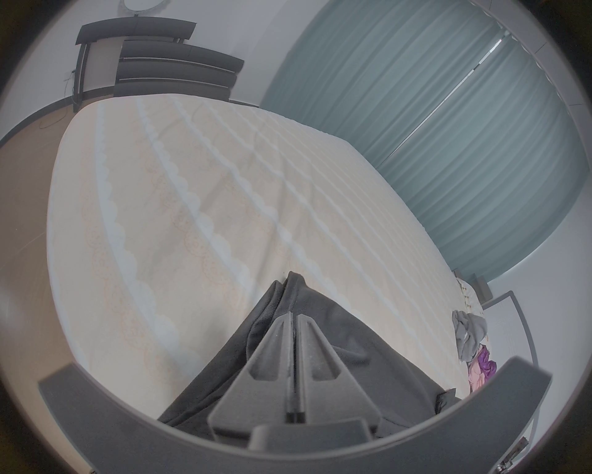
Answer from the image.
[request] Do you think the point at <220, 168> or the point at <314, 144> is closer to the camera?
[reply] Between the point at <220, 168> and the point at <314, 144>, the one closer to the camera is the point at <220, 168>.
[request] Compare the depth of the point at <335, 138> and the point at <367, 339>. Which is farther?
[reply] Between the point at <335, 138> and the point at <367, 339>, the greater distance from the camera belongs to the point at <335, 138>.
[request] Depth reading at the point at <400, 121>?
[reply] Seen from the camera, the point at <400, 121> lies at a depth of 107.1 centimeters.
